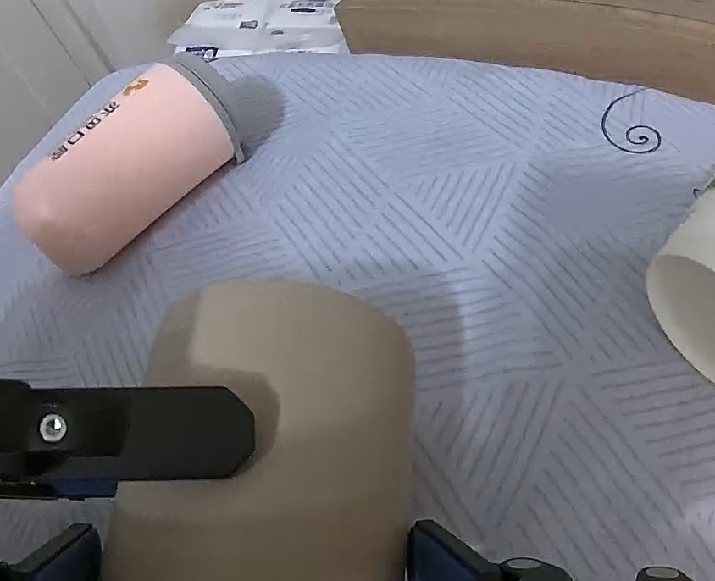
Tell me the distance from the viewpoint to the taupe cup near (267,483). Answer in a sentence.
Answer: The taupe cup near (267,483) is at a depth of 11.4 cm.
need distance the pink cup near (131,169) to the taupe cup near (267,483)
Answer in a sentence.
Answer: The real-world distance between the pink cup near (131,169) and the taupe cup near (267,483) is approximately 20.4 cm.
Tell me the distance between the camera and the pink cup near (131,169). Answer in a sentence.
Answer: In camera coordinates, the pink cup near (131,169) has a depth of 27.4 cm.
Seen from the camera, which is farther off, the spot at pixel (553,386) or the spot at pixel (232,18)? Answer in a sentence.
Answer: Of the two, the spot at pixel (553,386) and the spot at pixel (232,18), the farther is the spot at pixel (232,18).
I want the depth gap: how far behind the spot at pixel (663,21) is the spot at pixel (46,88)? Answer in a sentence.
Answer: The depth offset of the spot at pixel (46,88) relative to the spot at pixel (663,21) is 82.5 cm.
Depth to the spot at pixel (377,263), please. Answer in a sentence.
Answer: The distance between the lens and the spot at pixel (377,263) is 25.3 cm.
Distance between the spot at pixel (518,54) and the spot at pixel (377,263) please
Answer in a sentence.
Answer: As the crow flies, the spot at pixel (518,54) to the spot at pixel (377,263) is 43.5 cm.
